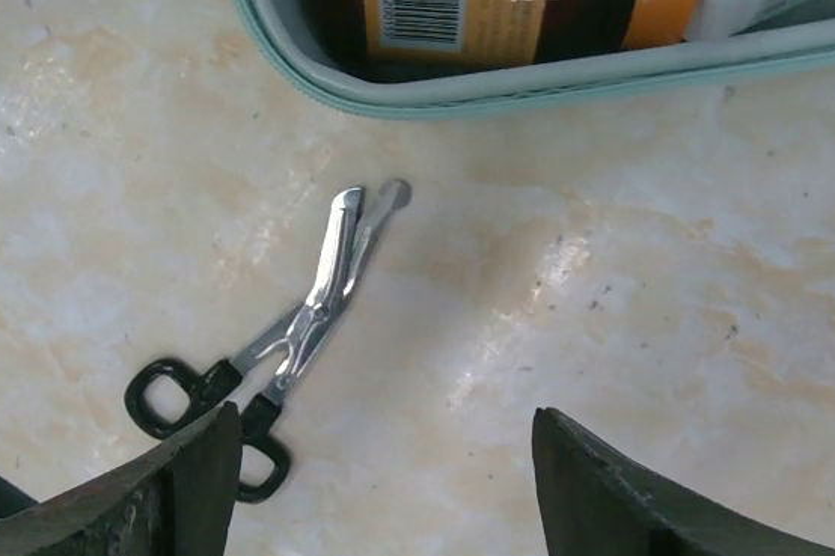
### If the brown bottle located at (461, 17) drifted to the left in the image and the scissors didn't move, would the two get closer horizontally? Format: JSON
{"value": "yes"}

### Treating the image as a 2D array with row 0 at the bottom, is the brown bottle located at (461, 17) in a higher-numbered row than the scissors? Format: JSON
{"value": "yes"}

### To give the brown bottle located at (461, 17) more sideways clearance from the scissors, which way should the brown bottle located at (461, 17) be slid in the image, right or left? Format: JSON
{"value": "right"}

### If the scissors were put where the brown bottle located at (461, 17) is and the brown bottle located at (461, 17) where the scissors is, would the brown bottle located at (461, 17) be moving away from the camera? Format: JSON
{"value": "yes"}

